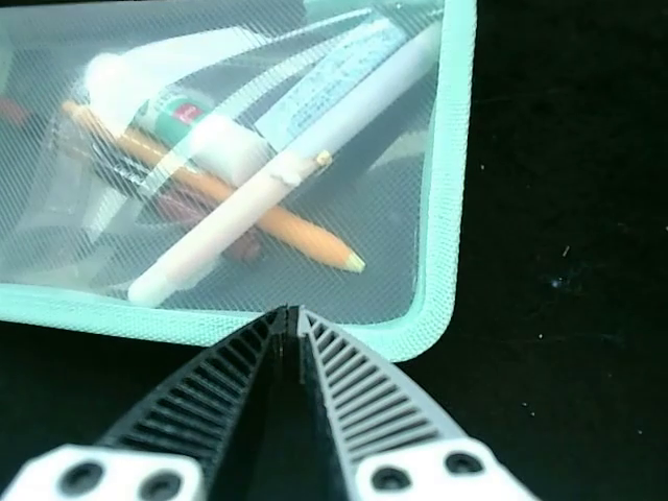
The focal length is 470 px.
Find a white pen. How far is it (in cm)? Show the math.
Pixel: (189, 258)
Opposite edges: (215, 210), (238, 237)
Size in pixels = √((238 − 215)² + (237 − 210)²) = 35 px
Physical size ≈ 1.3 cm
Distance from the camera = focal length × physical size ÷ size in pixels = 470 × 1.3 ÷ 35 = 17.5 cm
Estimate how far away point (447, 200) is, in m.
0.160
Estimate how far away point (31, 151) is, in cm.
22.5
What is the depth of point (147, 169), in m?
0.204
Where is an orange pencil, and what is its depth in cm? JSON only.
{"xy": [293, 230], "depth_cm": 18.5}
